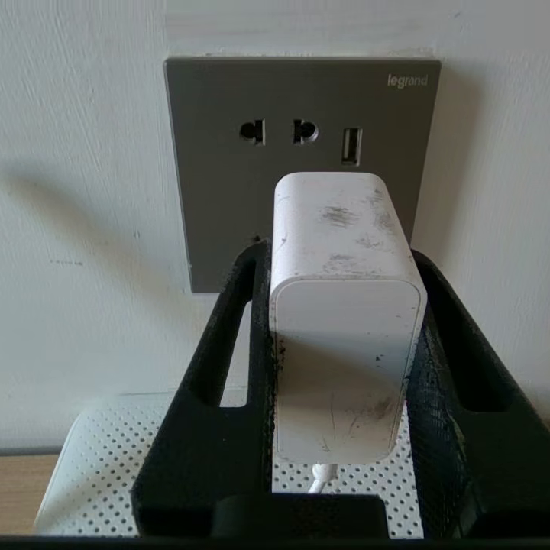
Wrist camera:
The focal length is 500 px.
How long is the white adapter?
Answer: Maybe 0.070 m.
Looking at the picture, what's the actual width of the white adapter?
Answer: 0.029 m, roughly.
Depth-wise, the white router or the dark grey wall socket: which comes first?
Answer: It looks like the dark grey wall socket is nearer.
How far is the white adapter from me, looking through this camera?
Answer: I'd estimate 0.095 m.
